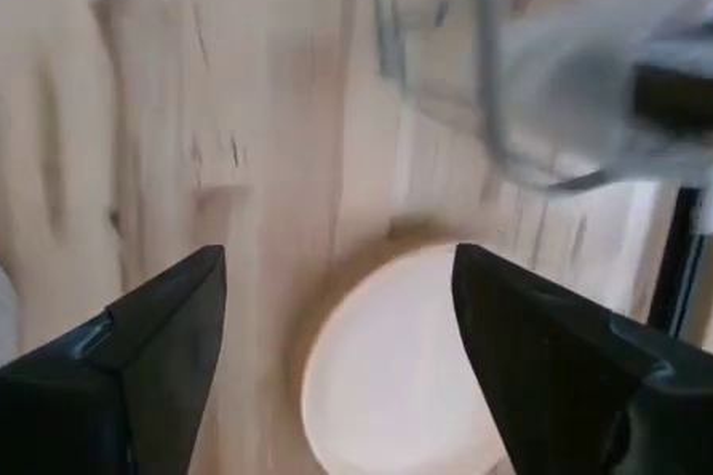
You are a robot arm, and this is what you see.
> Based on this photo, does the end effector appear left of the tan plate at [405, 365]?
A: Yes
B: No
A
> After the gripper moves 30 centimetres in its pointing direction, are the fingertips short of the point level with the tan plate at [405, 365]?
A: No
B: Yes
A
